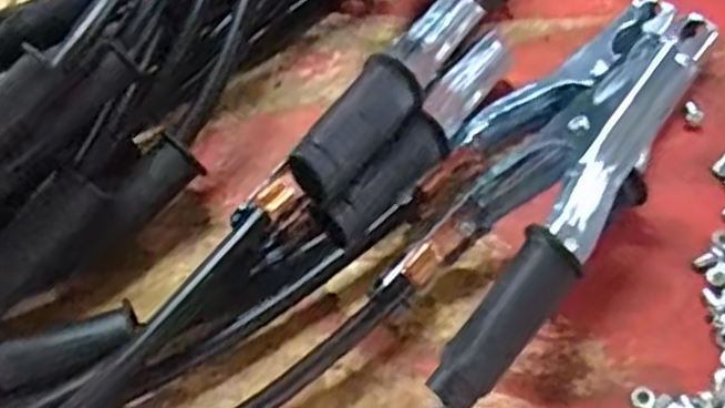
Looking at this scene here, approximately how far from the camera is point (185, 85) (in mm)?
357

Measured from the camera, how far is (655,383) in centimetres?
31.3

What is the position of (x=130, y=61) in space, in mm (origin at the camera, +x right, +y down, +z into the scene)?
(-89, -54, 332)

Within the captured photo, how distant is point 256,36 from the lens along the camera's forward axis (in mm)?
398

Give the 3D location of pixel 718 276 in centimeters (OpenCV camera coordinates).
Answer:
(13.8, 2.8, 33.1)

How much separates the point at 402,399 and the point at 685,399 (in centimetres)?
10.2

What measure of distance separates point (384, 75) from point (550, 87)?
0.083 m

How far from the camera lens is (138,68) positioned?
337 millimetres

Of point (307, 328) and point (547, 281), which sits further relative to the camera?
point (307, 328)

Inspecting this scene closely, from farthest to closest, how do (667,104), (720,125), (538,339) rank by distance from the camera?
(720,125)
(538,339)
(667,104)

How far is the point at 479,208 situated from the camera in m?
0.322

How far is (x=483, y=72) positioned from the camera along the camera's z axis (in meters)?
0.359

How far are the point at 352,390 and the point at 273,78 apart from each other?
0.152 metres

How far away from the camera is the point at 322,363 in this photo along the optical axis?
0.308 m

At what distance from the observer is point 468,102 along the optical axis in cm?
34.5

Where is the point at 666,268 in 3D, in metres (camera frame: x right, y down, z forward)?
(0.120, 0.026, 0.338)

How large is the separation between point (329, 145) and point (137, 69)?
111 millimetres

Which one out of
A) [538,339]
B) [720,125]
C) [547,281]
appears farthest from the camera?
[720,125]

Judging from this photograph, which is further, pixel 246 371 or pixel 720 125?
pixel 720 125

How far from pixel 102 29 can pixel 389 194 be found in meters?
0.123

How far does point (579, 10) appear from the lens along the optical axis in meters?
0.411

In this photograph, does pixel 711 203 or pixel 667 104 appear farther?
pixel 711 203

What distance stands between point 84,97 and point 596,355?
8.32 inches
